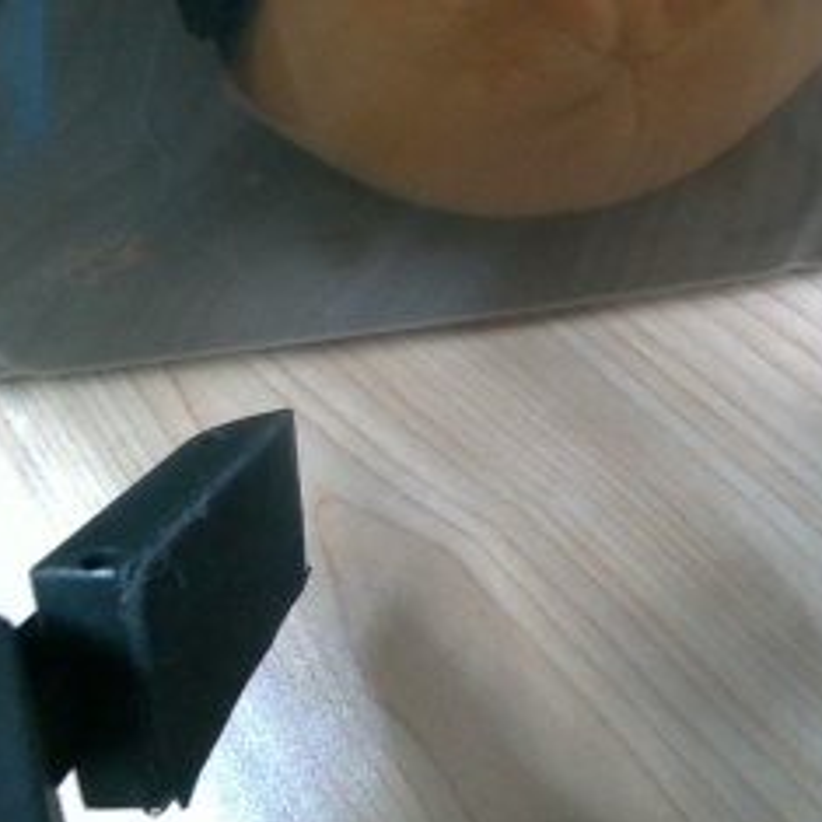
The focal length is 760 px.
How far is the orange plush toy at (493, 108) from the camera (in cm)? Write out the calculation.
Physical size ~ 6.7 cm
Opposite edges: (260, 108), (774, 108)
Apparent size = 774 - 260 = 514 px
Depth = focal length * physical size / apparent size = 760 * 6.7 / 514 = 9.9 cm
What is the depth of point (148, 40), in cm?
6.8
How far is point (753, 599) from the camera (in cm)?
11.6
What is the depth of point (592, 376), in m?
0.136
